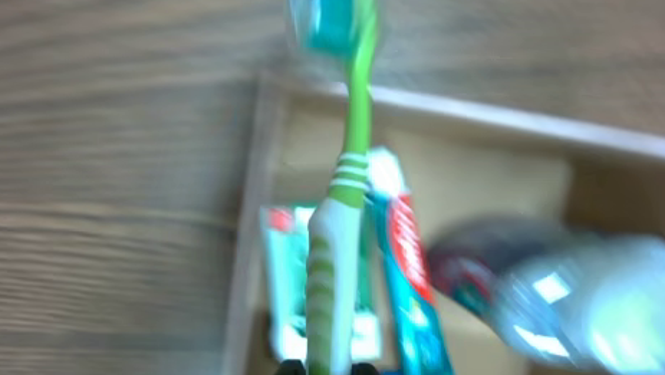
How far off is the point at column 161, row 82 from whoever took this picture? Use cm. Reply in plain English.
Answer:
The z-distance from the camera to the point at column 161, row 82 is 25.5 centimeters.
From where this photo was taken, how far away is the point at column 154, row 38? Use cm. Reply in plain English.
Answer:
Relative to the camera, the point at column 154, row 38 sits at a depth of 25.3 centimeters.
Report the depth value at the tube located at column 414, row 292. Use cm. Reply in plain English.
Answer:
The distance from the camera to the tube located at column 414, row 292 is 25.7 centimeters.
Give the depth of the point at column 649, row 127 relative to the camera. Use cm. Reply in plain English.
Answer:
The camera is separated from the point at column 649, row 127 by 29.1 centimeters.
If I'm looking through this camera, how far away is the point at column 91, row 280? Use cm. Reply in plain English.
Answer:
The point at column 91, row 280 sits 25.6 centimeters from the camera.
